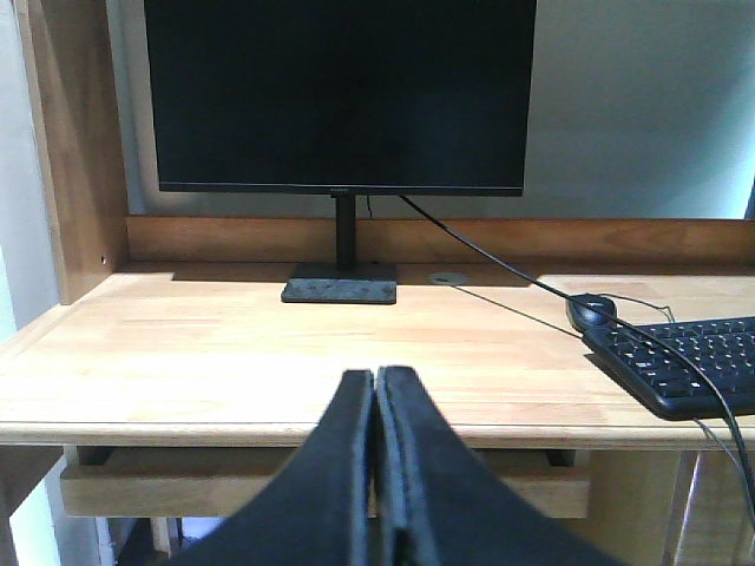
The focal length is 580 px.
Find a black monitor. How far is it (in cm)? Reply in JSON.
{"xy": [340, 96], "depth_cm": 85.3}
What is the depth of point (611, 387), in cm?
63.6
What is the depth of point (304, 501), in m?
0.07
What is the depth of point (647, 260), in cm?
106.5
